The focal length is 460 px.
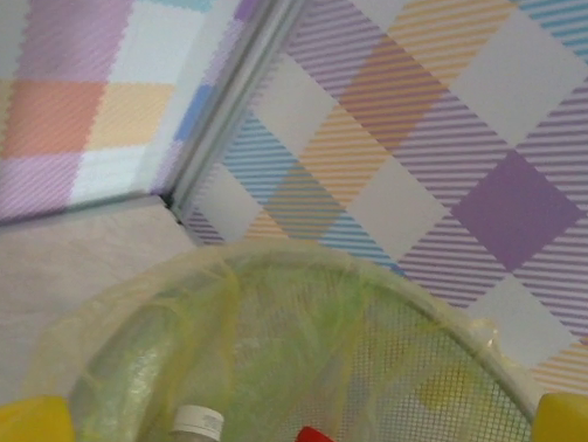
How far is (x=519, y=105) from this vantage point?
42.6 centimetres

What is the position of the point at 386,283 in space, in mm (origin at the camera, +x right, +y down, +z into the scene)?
(52, 36, 259)

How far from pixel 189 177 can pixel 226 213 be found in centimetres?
7.1

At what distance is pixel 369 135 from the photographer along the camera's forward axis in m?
0.514

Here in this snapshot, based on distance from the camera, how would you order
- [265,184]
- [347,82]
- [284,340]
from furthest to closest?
[265,184]
[347,82]
[284,340]

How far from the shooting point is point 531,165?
1.410 ft

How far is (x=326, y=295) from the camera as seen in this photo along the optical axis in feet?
0.824

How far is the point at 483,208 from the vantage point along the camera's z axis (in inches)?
18.16

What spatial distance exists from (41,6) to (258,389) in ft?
1.075

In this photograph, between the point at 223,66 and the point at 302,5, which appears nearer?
the point at 302,5

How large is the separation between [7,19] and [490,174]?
431mm

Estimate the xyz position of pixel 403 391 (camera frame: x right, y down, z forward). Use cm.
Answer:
(7.0, 10.9, 28.6)

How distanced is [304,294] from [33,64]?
0.313 meters

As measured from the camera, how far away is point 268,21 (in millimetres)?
521

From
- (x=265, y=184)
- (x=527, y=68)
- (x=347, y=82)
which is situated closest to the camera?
(x=527, y=68)

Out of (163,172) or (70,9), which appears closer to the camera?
(70,9)

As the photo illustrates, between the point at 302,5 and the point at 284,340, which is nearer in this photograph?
the point at 284,340

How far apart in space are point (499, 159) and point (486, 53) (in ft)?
0.327

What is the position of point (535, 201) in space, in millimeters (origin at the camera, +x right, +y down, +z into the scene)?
(230, -18, 433)

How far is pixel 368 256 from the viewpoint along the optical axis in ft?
1.784

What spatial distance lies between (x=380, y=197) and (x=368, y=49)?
0.518 feet

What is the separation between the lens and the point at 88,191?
55.6cm

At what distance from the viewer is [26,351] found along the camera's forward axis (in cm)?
40.1
